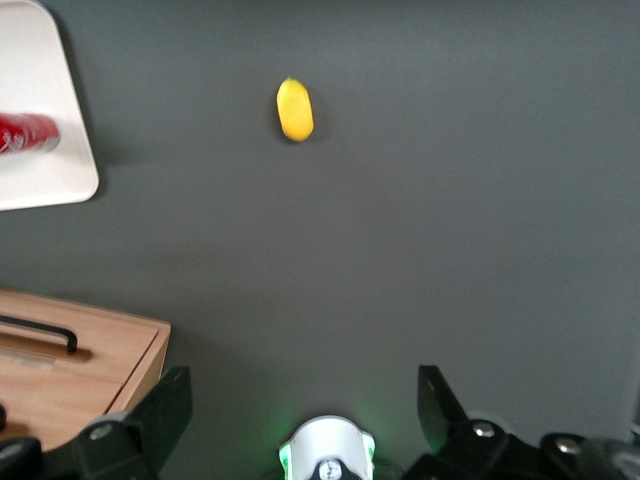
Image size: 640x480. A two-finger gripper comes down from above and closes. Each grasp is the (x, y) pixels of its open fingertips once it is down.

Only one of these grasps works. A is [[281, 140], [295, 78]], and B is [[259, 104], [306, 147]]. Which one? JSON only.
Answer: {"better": "A", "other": "slips"}

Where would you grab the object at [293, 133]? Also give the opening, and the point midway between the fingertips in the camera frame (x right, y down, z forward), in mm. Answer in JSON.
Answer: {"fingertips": [[272, 112], [317, 110]], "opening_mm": 65, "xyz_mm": [-43, -187, 558]}

